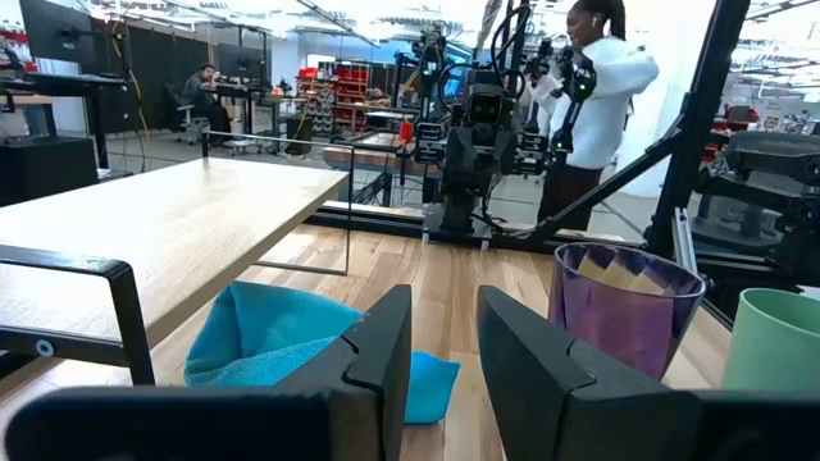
Question: If I flick the purple tumbler sideways toward whichever left-or-right border of the image is farthest, does it go right or left?
Answer: Left

Question: Within the frame, could more equal-width items be lined up side by side to the right of the purple tumbler than to its left?
Answer: No

Question: Between saying the green cup is on the photo's right and saying it is on the photo's left, which is accurate, the second or the first?
Answer: The first

Question: If we cropped this photo down to only its left half, would the green cup still be in it?
Answer: No

